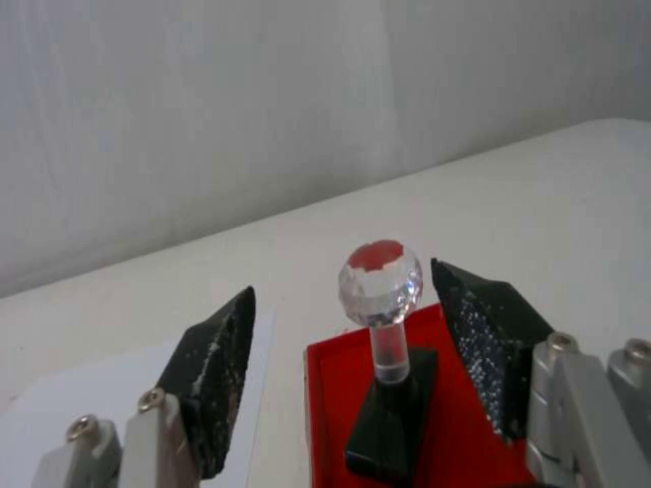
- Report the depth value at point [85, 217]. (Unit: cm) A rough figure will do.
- 47 cm
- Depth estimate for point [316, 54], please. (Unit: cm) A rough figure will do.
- 42 cm
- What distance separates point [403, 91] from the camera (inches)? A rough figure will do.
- 17 in
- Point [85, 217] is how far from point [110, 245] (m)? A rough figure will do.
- 0.04 m
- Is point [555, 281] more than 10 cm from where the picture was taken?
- Yes
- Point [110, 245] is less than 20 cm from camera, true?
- No
